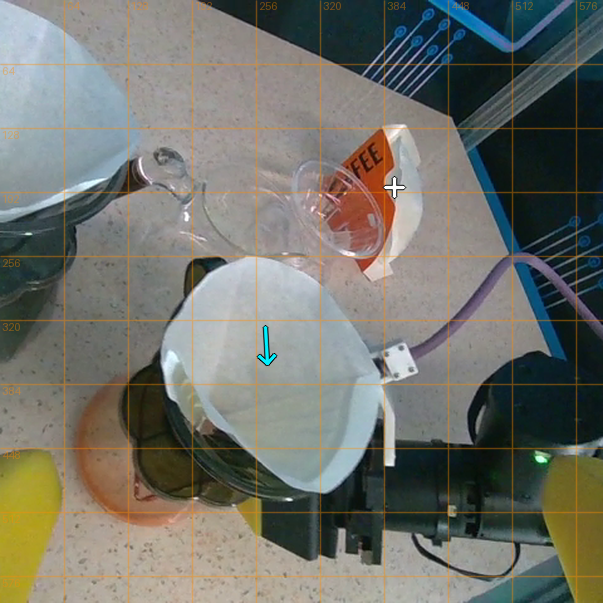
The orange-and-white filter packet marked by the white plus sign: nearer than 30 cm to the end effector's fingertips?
no
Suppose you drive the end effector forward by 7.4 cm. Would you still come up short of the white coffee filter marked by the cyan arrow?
yes
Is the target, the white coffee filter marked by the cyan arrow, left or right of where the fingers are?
left
